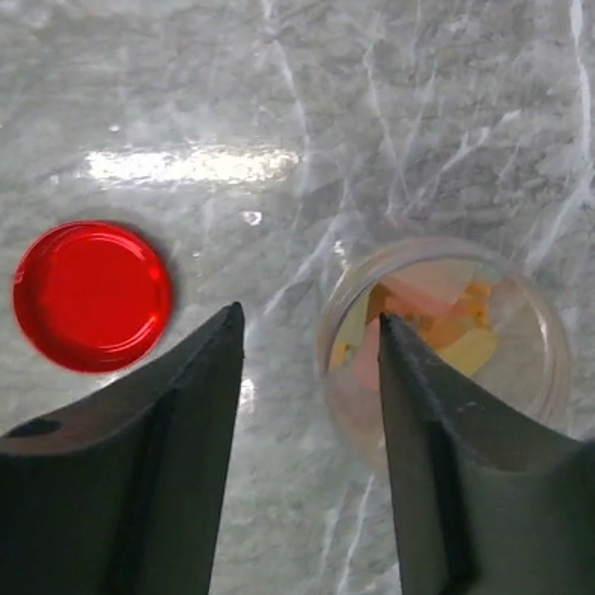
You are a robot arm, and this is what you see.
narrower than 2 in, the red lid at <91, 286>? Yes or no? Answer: No
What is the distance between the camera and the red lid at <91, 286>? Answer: 254 mm
